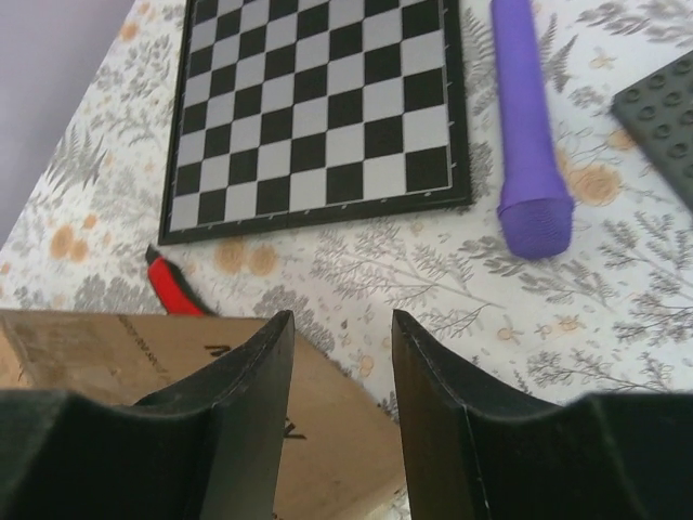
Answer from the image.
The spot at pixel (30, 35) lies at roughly 0.553 metres from the camera.
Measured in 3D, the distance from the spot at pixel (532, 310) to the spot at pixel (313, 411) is 0.167 metres.
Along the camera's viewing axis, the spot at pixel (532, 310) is 0.301 metres out.
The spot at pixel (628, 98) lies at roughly 0.281 metres from the camera.
